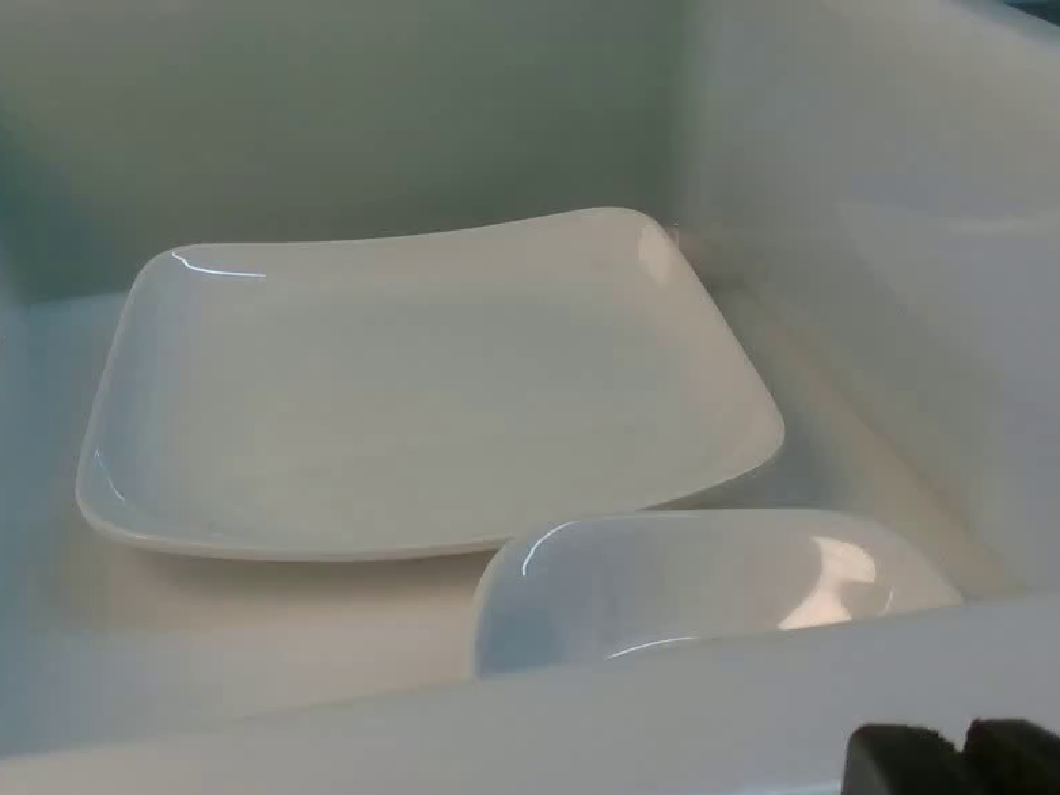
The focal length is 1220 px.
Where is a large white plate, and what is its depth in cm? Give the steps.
Pixel: (398, 395)
Opposite edges: (89, 420), (748, 360)
Apparent span = √((748 - 89)² + (420 - 360)²) = 662 px
Physical span ≈ 24.9 cm
Depth = focal length · physical span / apparent span = 1220 · 24.9 / 662 = 45.9 cm
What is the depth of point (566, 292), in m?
0.536
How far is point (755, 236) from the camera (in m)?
0.546
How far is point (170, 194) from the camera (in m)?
0.574
